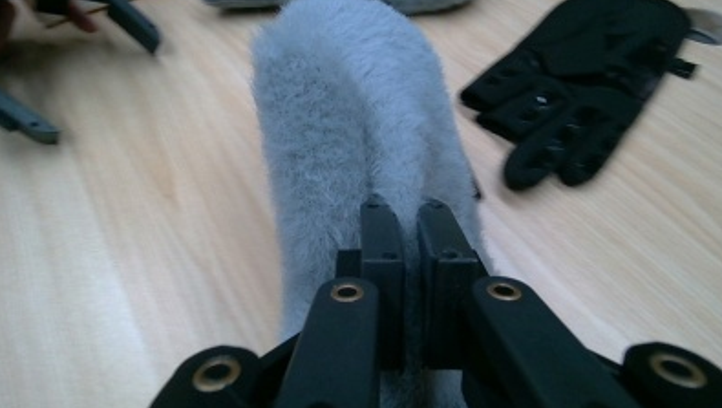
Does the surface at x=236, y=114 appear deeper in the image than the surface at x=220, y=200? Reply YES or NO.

YES

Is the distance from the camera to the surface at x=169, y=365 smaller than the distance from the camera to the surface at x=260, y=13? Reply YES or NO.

YES

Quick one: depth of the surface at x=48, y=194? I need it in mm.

227

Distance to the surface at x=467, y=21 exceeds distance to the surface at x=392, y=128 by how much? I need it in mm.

191

